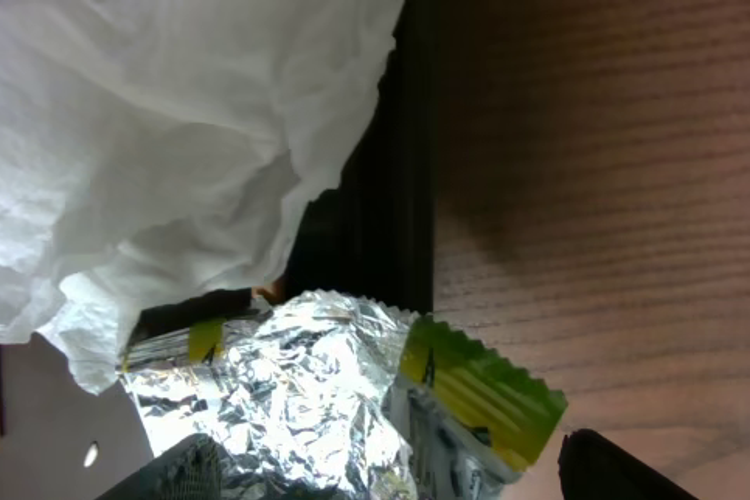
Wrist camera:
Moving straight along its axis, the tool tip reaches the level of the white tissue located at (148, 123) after 1.6cm.
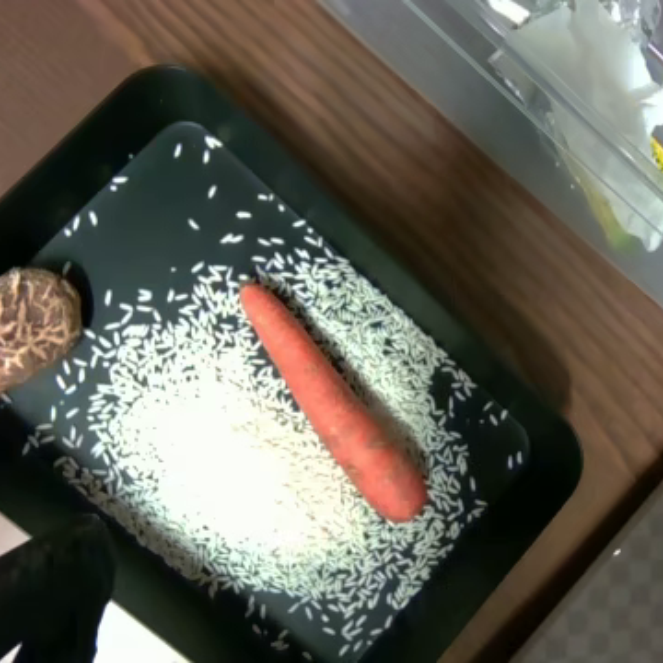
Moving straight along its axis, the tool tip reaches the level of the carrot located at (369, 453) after 15.3cm.
